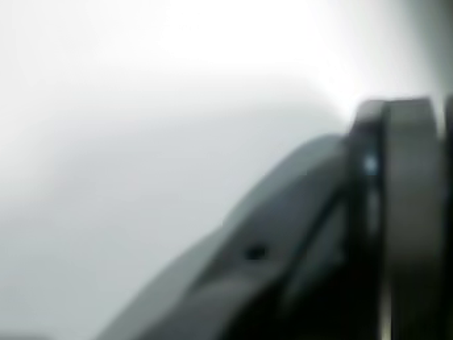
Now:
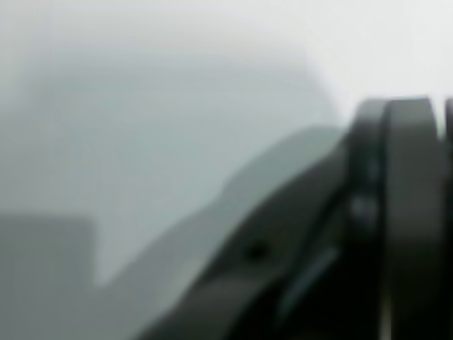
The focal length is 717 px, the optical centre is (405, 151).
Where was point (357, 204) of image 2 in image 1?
on the gripper
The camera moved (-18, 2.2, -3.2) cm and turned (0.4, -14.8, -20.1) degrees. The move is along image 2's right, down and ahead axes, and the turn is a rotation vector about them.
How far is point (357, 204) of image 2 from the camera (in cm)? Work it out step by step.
Same point in image 1: it moves with the camera, so can't triangulate
Depth ≈ 9.5 cm
